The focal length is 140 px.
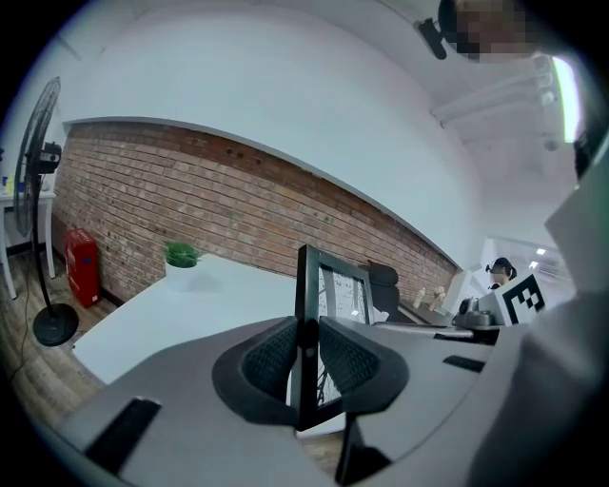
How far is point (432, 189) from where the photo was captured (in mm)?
1021

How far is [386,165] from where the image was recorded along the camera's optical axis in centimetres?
85.0

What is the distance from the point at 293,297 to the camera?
68.3cm

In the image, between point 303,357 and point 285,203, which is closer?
point 303,357

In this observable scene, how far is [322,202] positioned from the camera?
0.918 metres

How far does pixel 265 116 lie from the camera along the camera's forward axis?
607 mm

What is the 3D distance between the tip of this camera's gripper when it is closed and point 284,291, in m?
0.636

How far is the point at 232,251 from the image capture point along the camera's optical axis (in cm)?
82.0

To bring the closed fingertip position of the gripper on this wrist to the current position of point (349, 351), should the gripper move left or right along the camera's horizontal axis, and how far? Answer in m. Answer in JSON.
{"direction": "right", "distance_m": 0.017}

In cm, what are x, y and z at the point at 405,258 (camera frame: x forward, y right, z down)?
(124.1, 96.2, 12.8)

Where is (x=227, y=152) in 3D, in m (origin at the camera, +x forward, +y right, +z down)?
(0.707, -0.469, -0.550)

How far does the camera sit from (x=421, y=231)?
106.0cm

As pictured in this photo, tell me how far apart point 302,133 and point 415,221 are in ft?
3.495

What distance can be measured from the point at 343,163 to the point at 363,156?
161 mm

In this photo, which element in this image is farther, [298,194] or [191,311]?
[298,194]

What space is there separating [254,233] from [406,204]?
1117mm

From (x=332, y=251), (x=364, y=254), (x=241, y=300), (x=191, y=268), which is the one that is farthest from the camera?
(x=364, y=254)

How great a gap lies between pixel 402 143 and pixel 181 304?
1.559 meters

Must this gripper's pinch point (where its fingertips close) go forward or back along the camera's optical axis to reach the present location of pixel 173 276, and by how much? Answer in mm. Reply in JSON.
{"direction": "forward", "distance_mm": 242}

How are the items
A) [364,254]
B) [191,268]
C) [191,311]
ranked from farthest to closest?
1. [364,254]
2. [191,268]
3. [191,311]

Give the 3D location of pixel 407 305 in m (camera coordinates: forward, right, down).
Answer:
(1.165, 0.972, 0.587)

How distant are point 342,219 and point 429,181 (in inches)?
36.81

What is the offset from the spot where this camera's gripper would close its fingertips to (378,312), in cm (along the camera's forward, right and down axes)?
(48.5, 32.3, 26.1)

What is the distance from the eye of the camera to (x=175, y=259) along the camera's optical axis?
0.351 metres

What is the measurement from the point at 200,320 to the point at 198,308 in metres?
0.052

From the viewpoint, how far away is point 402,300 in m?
1.317

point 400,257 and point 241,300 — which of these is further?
point 400,257
